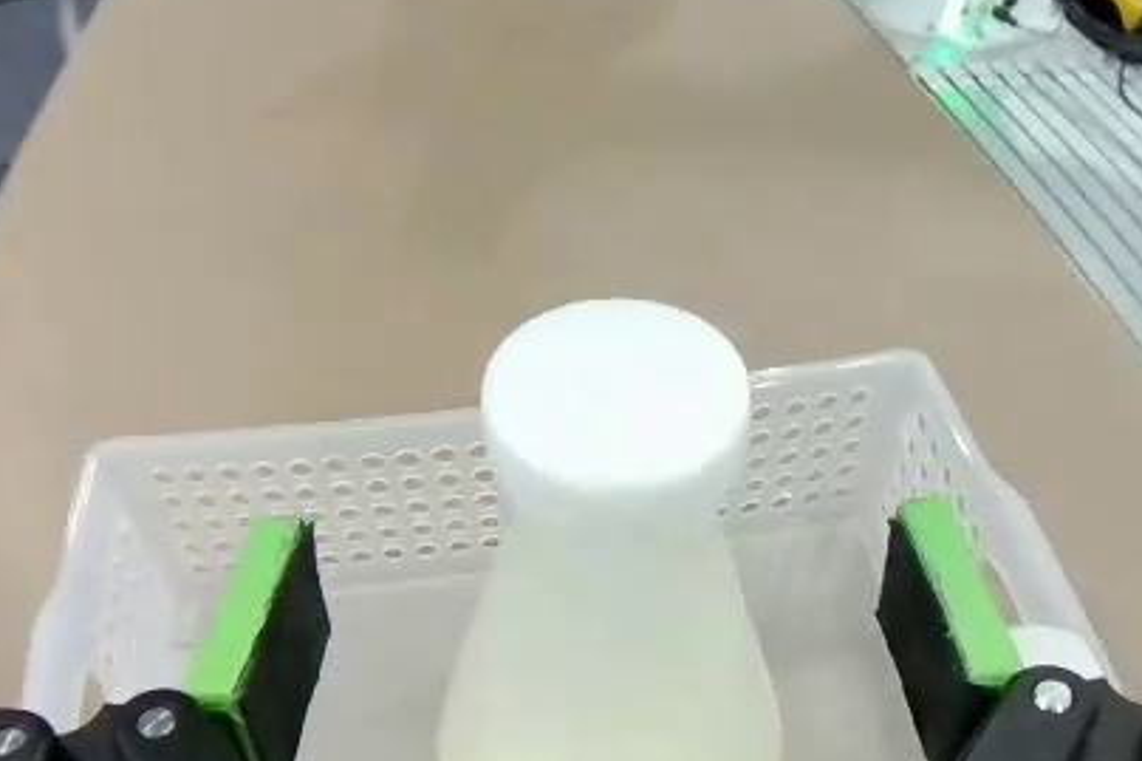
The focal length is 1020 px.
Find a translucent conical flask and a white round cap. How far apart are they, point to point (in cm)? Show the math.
Translucent conical flask: pixel (614, 714), depth ≈ 19.2 cm
White round cap: pixel (614, 408), depth ≈ 17.4 cm
Gap across the image ≈ 6.6 cm
Depth gap = 19.2 - 17.4 = 1.8 cm
Total distance = sqrt(gap across the image^2 + depth gap^2) = sqrt(6.6^2 + 1.8^2) = 6.8 cm
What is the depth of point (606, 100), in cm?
62.4
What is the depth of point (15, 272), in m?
0.490
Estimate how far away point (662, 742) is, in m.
0.198
